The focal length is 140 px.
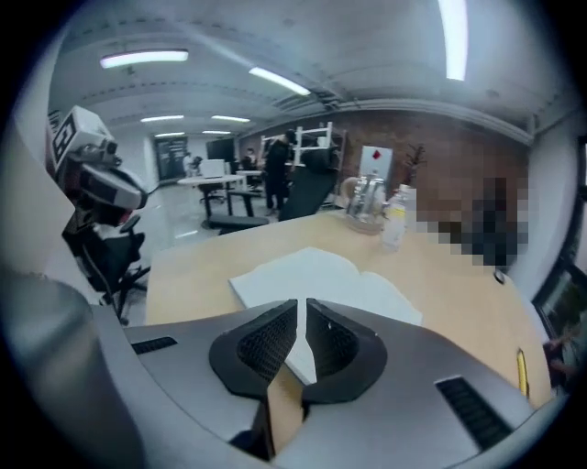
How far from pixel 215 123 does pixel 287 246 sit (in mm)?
6404

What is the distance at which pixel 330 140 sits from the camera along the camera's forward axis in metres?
2.65

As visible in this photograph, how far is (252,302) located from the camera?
18.9 cm

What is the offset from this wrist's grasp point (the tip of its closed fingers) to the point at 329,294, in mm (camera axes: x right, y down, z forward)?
(54, 45, 103)

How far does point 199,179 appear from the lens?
62.25 inches

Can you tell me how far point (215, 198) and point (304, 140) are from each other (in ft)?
9.11

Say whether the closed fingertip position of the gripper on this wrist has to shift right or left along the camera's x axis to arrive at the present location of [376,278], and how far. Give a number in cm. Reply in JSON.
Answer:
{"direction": "right", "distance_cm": 15.6}

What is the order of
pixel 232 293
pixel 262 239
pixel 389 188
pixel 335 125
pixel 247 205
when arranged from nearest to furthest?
pixel 232 293
pixel 262 239
pixel 247 205
pixel 389 188
pixel 335 125

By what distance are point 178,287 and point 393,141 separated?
137.18 inches

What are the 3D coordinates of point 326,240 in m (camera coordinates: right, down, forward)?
(0.079, 0.021, 0.406)

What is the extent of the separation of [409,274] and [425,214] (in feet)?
9.18

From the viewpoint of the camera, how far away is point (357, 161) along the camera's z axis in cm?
285.8

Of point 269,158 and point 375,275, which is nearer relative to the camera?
point 375,275

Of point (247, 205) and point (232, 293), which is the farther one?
point (247, 205)

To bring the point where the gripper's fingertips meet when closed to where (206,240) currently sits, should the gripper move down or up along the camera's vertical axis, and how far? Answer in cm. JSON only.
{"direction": "up", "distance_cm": 3.4}

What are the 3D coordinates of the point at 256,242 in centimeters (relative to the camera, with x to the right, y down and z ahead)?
(-11.7, 2.4, 35.8)

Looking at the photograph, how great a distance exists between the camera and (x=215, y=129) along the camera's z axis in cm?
412.7

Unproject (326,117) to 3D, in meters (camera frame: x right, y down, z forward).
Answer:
(0.706, -3.069, 2.999)

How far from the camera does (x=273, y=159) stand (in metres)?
2.15

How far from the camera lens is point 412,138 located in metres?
1.89

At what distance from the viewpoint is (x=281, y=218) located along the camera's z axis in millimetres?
1035

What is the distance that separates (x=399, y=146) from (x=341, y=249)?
10.170 feet

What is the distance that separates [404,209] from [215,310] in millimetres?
476

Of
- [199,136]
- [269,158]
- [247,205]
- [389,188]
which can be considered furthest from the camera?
[199,136]

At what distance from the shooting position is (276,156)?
2133 millimetres

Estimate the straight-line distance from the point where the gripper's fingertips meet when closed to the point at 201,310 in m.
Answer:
0.17

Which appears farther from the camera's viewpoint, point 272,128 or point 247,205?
point 272,128
